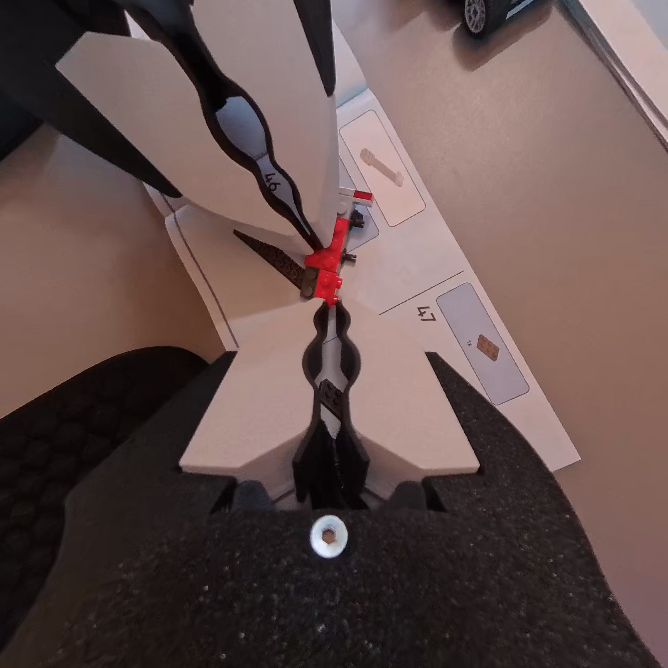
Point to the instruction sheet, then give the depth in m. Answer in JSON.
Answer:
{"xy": [405, 272], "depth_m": 0.147}

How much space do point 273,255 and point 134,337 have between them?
0.300 ft

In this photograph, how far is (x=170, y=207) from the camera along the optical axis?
168mm

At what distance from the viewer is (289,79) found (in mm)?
89

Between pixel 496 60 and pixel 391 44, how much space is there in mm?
50

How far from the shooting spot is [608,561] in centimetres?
13.4

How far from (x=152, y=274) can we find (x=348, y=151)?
124 millimetres

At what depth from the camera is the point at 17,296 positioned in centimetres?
18.8

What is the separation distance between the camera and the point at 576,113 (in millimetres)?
133

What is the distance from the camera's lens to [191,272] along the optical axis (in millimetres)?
167

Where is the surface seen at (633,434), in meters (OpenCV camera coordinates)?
(0.125, 0.042, 0.132)

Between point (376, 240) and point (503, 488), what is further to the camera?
point (376, 240)

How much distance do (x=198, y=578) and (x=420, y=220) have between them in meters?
0.147

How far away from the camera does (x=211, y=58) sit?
83 mm

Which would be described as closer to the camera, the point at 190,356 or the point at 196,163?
the point at 196,163

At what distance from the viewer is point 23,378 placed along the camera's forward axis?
188 mm

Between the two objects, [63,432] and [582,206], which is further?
[63,432]

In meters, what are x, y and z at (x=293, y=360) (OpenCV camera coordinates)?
(-0.012, 0.007, 0.093)
